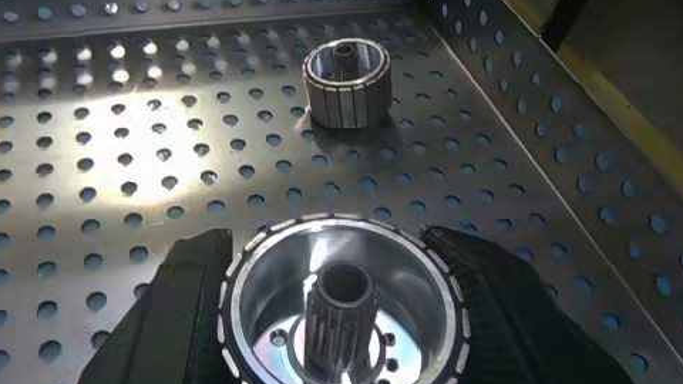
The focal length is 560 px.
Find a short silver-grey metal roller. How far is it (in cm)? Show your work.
Pixel: (346, 71)
Edge pixels: (345, 39), (349, 127)
Size in pixels = √((349 - 345)² + (127 - 39)²) = 88 px
Physical size ≈ 3.6 cm
Distance from the camera = focal length × physical size / size in pixels = 560 × 3.6 / 88 = 22.9 cm
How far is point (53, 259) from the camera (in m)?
0.179
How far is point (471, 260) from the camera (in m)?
0.083
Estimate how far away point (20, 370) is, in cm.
15.7
